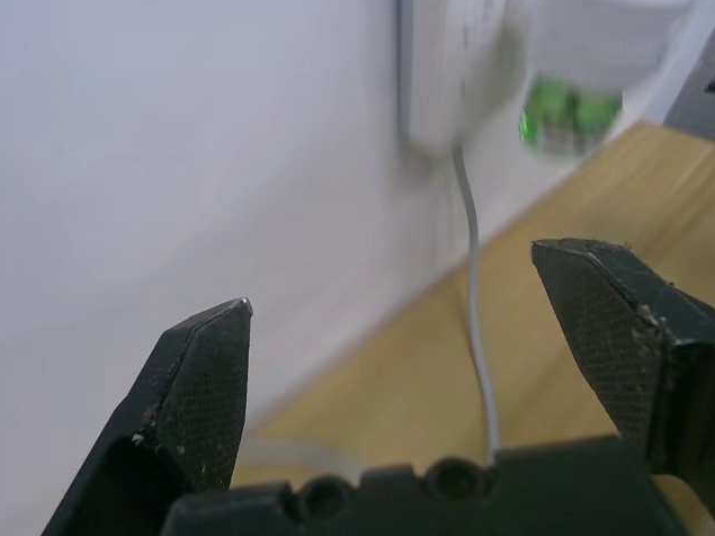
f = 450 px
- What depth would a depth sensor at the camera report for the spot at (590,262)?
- 0.080 m
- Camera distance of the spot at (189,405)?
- 0.072 m
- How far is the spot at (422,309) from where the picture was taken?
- 0.389 m
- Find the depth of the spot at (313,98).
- 0.209 m
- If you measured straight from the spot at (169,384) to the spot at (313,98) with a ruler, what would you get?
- 0.172 m
